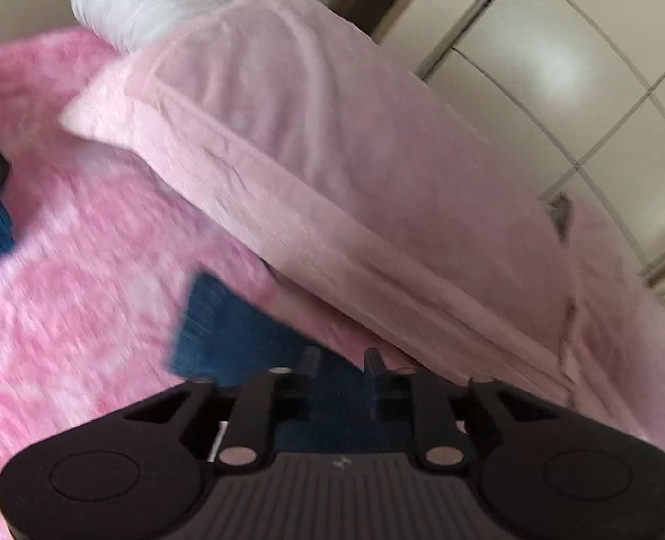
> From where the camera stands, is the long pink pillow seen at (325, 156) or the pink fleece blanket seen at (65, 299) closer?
The pink fleece blanket is nearer.
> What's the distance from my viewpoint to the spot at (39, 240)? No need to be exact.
About 23 cm from the camera.
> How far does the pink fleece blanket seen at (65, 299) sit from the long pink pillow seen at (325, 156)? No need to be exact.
Straight line: 26 cm.
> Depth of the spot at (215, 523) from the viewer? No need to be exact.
About 4 cm.
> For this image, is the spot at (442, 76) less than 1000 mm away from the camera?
no
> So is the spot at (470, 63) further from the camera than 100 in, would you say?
no
